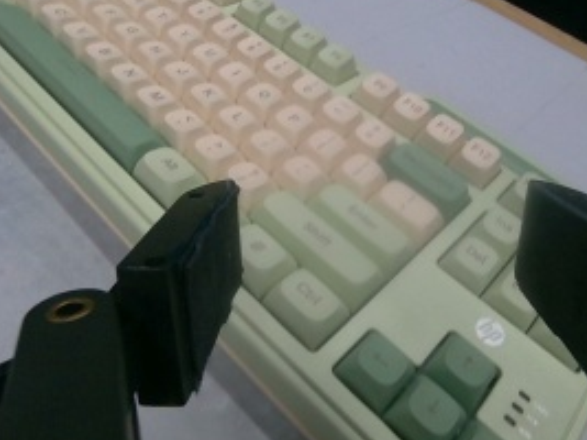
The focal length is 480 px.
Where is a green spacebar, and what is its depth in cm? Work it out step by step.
Pixel: (80, 91)
Endpoints: (54, 95), (84, 66)
Span in pixels = sqrt((84 - 54)^2 + (95 - 66)^2) = 42 px
True span ≈ 1.7 cm
Distance = focal length * true span / span in pixels = 480 * 1.7 / 42 = 19.4 cm
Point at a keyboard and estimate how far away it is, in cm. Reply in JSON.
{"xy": [165, 80], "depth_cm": 20.7}
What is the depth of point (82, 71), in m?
0.197
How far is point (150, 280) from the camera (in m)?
0.067
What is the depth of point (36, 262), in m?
0.165
